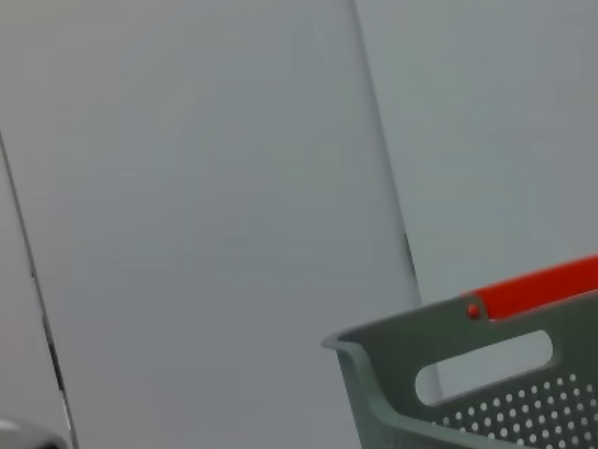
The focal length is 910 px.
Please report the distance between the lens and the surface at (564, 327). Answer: About 63.3 cm from the camera.
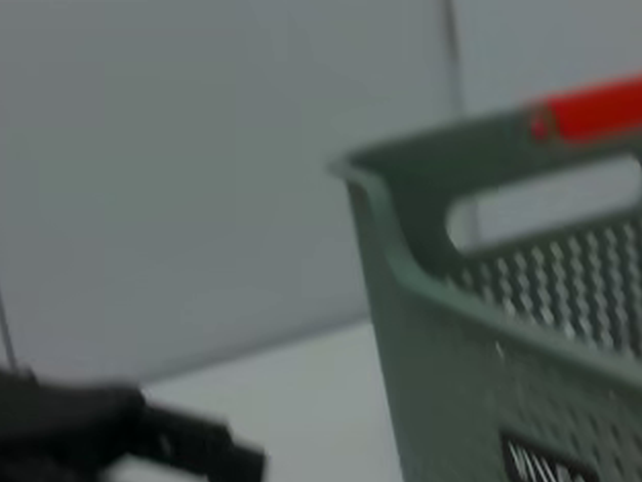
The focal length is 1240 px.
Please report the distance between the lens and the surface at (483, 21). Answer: About 90.2 cm from the camera.
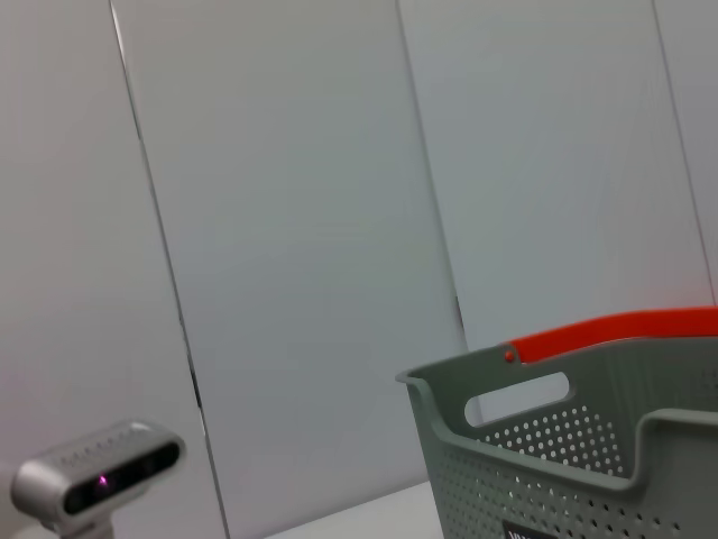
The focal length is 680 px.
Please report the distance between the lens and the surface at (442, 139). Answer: About 91.7 cm from the camera.
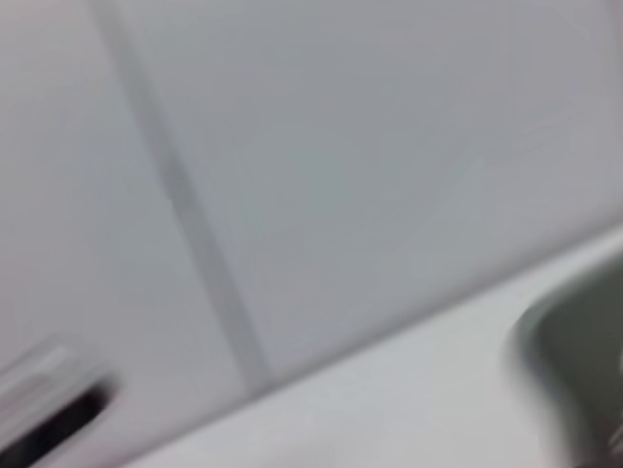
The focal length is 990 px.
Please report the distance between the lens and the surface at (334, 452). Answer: About 74.6 cm from the camera.
